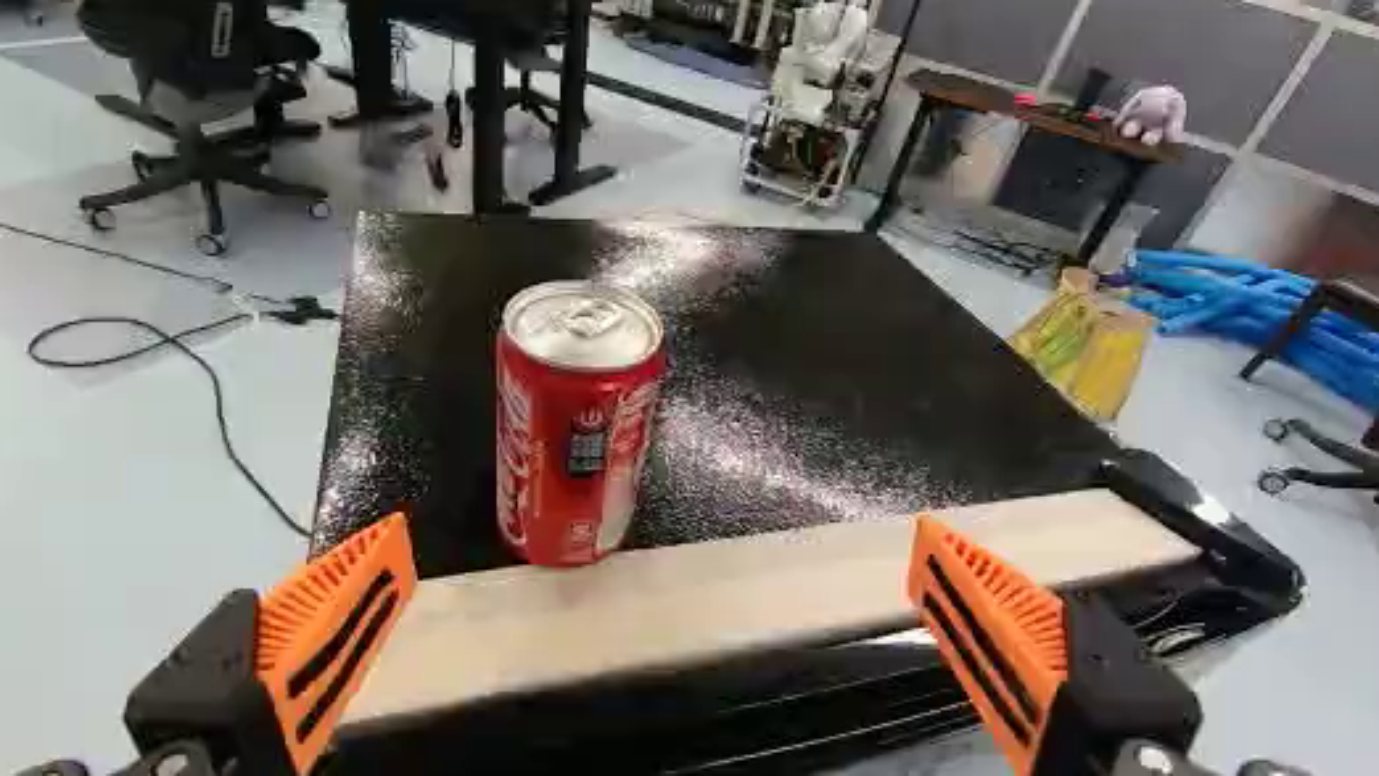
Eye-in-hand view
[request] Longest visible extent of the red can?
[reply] It comes to about 112 millimetres.
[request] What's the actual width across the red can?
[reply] 54 millimetres or so.
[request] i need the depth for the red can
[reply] It's about 201 millimetres away.
